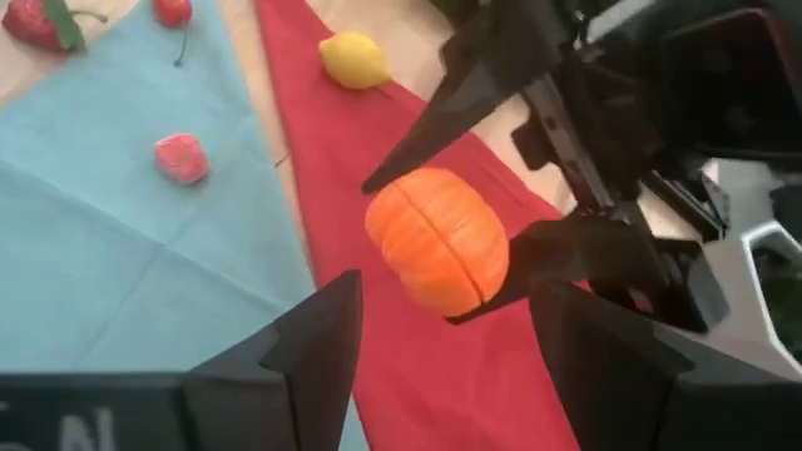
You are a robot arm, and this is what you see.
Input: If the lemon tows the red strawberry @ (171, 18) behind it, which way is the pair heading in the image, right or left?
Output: right
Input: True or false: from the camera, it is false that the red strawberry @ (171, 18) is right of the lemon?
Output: true
